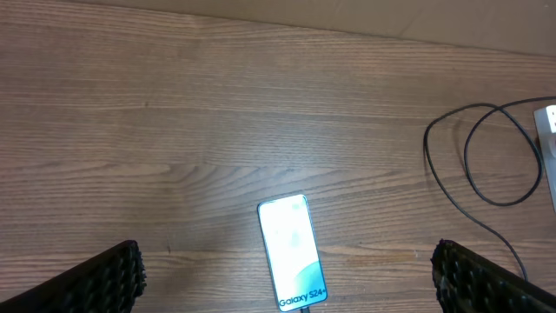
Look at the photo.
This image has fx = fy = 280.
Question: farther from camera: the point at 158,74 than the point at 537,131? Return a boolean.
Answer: False

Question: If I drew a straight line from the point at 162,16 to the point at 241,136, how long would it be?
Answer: ~0.241 m

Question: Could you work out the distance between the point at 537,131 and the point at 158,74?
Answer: ~0.717 m

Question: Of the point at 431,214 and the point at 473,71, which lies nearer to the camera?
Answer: The point at 431,214

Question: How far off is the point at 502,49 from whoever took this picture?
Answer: ~0.578 m

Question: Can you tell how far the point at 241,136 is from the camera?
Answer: ~0.446 m

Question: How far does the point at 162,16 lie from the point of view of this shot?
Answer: ~0.462 m

